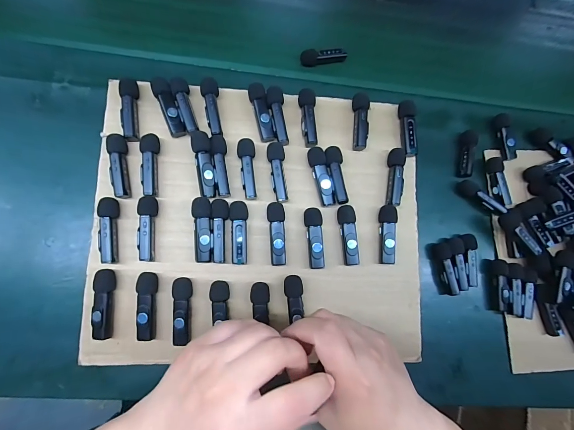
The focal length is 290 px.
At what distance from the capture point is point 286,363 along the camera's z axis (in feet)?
0.607

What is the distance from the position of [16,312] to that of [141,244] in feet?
0.586

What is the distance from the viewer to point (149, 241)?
288 mm

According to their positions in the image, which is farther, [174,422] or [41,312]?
[41,312]

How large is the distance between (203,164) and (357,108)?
0.610 ft

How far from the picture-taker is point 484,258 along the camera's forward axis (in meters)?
0.391

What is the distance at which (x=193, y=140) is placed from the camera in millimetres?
301

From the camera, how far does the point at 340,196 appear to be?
1.027ft

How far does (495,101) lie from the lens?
624 millimetres

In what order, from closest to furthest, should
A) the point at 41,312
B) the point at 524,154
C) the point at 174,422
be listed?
the point at 174,422 < the point at 41,312 < the point at 524,154

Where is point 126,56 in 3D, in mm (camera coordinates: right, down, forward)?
(-211, -207, 385)

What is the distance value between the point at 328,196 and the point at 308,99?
0.367ft

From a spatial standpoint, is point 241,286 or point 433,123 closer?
point 241,286

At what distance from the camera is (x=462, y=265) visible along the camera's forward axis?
0.370 m

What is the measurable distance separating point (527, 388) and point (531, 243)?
17.6cm

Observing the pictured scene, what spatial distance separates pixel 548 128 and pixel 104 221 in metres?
0.579

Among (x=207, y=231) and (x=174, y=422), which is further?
(x=207, y=231)

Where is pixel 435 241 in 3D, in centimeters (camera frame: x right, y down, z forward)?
(19.8, 3.6, 39.7)

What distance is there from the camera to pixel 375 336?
0.232 meters

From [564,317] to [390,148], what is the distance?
0.316 meters

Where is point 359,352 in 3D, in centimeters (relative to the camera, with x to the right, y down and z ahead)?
(5.1, 9.8, 20.7)

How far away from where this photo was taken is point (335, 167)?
1.056 ft

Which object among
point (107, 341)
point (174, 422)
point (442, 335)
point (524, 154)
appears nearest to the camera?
point (174, 422)
